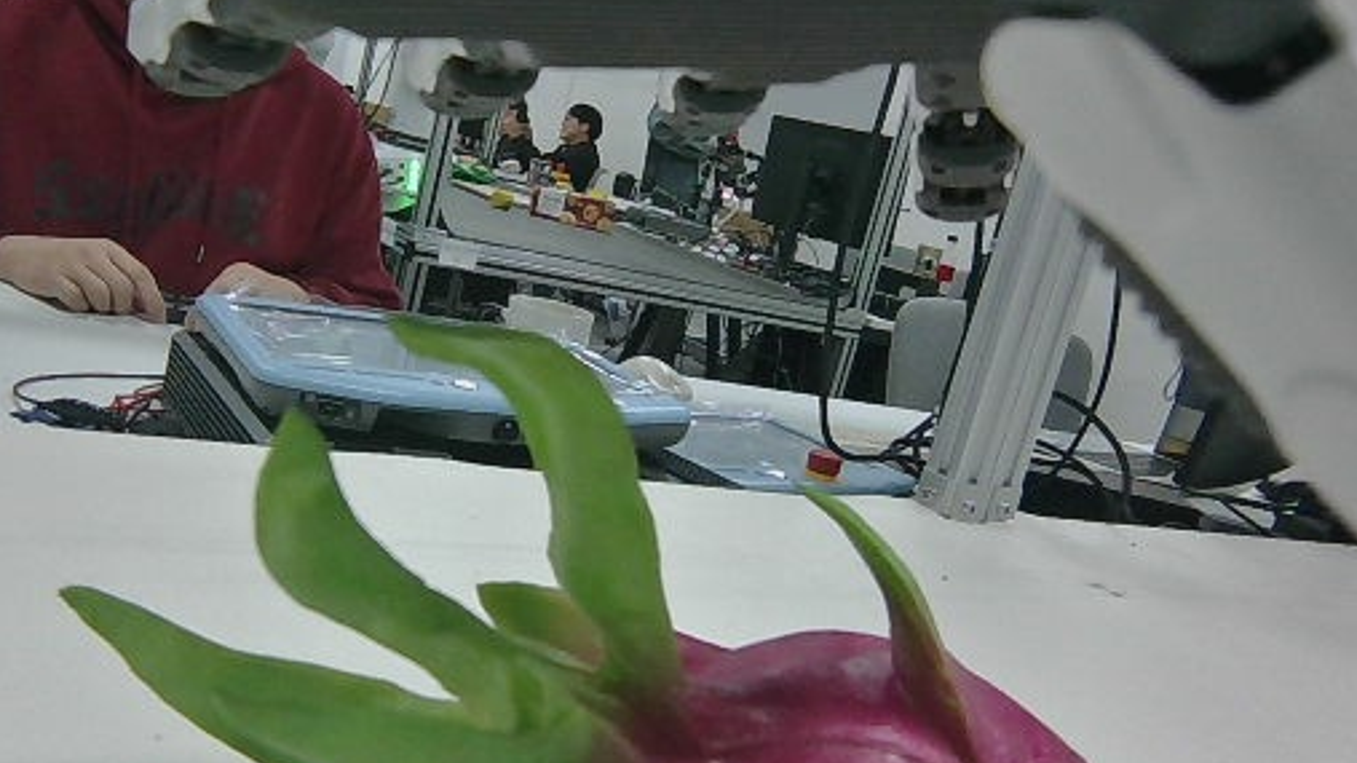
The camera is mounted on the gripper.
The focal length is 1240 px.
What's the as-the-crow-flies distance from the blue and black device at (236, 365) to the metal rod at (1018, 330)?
Approximately 0.482 metres.
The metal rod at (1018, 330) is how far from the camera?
0.778 metres.
